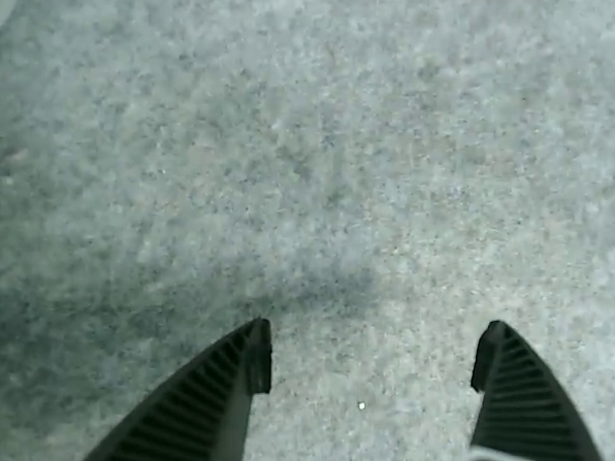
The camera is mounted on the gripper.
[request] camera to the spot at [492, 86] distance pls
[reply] approx. 16.7 cm
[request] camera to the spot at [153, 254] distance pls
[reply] approx. 15.4 cm
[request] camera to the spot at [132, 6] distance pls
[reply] approx. 16.3 cm
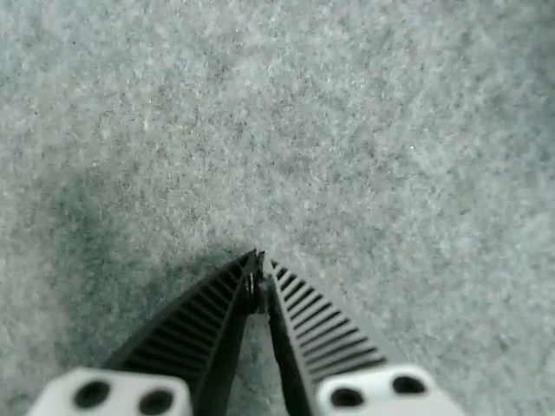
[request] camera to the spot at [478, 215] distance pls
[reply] approx. 11.8 cm
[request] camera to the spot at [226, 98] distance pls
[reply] approx. 13.5 cm
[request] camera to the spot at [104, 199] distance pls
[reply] approx. 14.6 cm
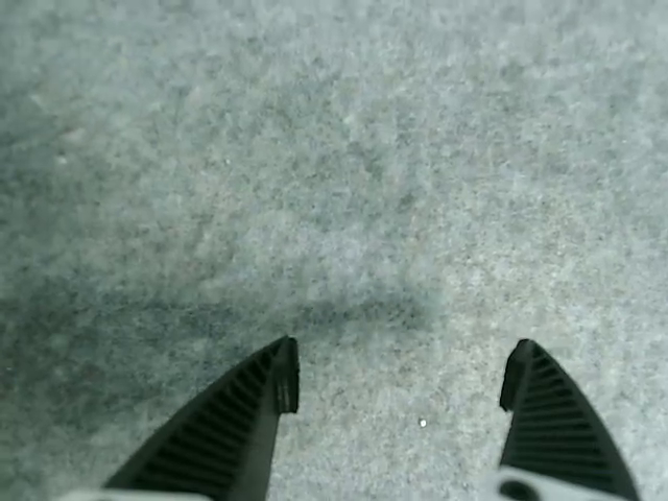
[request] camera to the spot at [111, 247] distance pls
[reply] approx. 14.3 cm
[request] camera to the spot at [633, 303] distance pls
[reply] approx. 15.7 cm
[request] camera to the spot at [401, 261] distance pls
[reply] approx. 14.9 cm
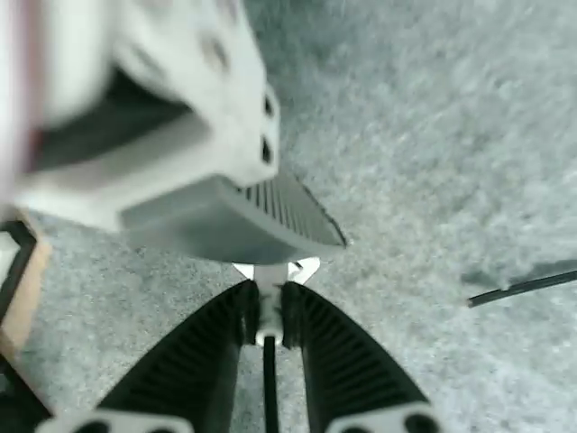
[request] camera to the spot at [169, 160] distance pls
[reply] approx. 6.5 cm
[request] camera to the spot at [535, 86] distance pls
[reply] approx. 19.9 cm
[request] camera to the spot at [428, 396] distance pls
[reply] approx. 22.0 cm
